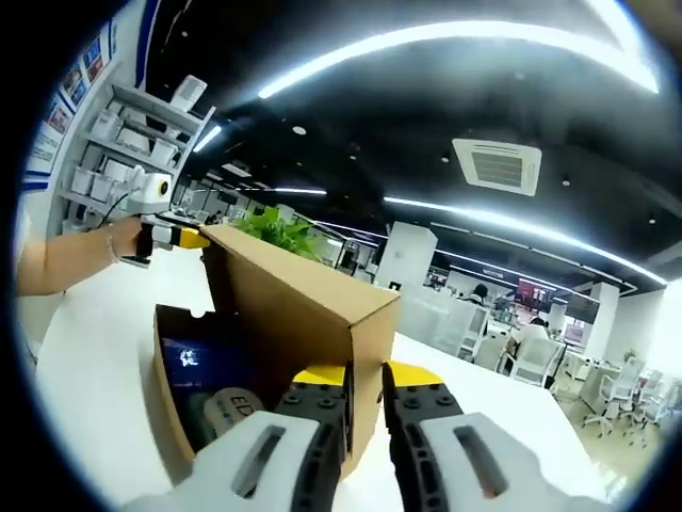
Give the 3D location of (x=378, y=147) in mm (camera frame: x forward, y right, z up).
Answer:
(2867, 272, 1574)

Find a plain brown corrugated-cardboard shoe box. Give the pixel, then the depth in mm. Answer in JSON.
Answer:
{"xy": [229, 368], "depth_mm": 226}

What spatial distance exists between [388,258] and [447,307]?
472.9 centimetres

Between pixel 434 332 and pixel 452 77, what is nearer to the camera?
pixel 434 332

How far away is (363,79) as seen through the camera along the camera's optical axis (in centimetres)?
169.1

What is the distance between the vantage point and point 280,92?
6.923 feet

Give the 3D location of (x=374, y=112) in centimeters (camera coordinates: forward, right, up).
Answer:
(216.9, 17.3, 168.7)

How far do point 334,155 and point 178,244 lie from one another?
11.934 feet

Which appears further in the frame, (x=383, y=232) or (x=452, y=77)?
(x=383, y=232)

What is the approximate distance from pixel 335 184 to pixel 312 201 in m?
1.08

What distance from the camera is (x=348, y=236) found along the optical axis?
18.067 ft

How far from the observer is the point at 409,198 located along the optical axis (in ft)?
13.60

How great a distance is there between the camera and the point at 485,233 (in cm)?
447.3

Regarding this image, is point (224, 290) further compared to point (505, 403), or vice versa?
point (505, 403)

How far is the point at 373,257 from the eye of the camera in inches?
223.32

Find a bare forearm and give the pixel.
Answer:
[65,260]

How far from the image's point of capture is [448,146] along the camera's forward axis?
89.85 inches

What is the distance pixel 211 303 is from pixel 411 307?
0.99 metres

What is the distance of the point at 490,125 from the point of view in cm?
163.0

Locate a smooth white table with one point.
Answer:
(97,352)
